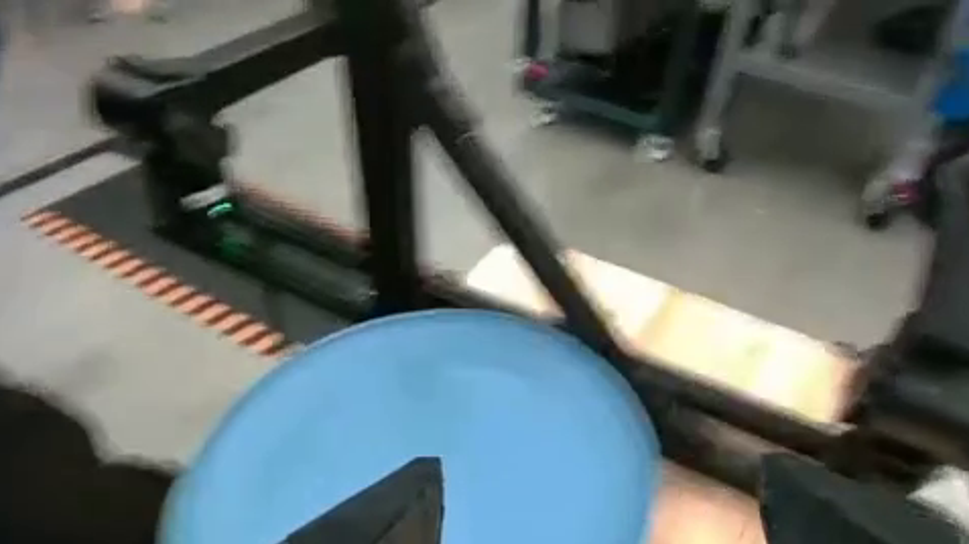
1. Quick one: fingertip distance to the blue plate seen at (512,488) in mm? A rough figure will do.
292 mm
